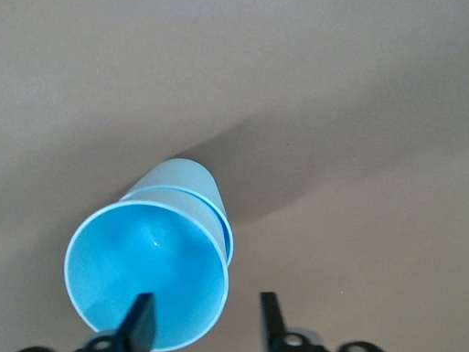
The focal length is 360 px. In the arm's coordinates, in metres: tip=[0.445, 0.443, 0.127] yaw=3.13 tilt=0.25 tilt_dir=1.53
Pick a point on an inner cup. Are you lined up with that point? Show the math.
Inner cup: at (155, 269)
Going straight down, the gripper lands at: (216, 198)
Offset right in the image ≈ -0.040 m
Offset up in the image ≈ -0.026 m
Image right, in the arm's axes = (cos(yaw), sin(yaw)) = (cos(3.13), sin(3.13)) = (-1.000, 0.012)
Image up, in the arm's axes = (-sin(yaw), cos(yaw)) = (-0.012, -1.000)
Move = offset right * image right + offset up * image up = -0.040 * (-1.000, 0.012) + (-0.026) * (-0.012, -1.000) = (0.040, 0.026) m
Goal = tip + move = (0.445, 0.443) + (0.040, 0.026) = (0.485, 0.469) m
Distance to move = sqrt(0.040^2 + 0.026^2) = 0.048 m
Lined up (within 0.02 m)? 0.048 >= 0.02, so no
